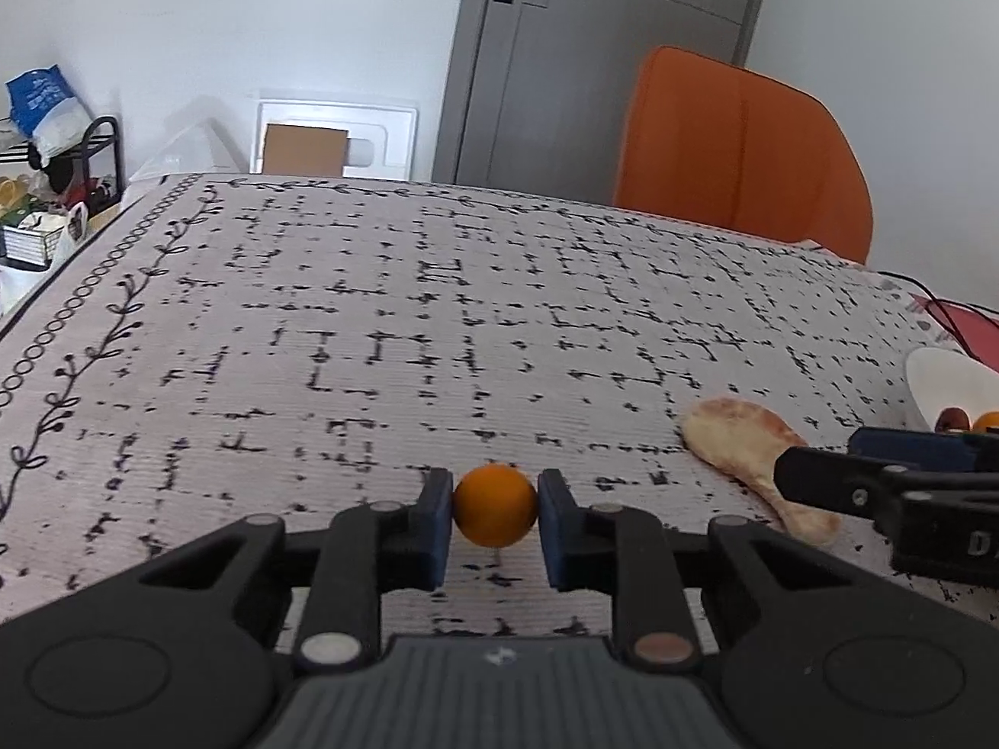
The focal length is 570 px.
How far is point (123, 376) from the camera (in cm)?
20.2
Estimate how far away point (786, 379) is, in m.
0.293
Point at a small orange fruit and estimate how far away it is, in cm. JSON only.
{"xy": [493, 498], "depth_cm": 13.1}
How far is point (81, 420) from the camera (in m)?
0.176
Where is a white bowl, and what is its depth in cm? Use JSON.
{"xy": [942, 377], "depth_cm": 28.3}
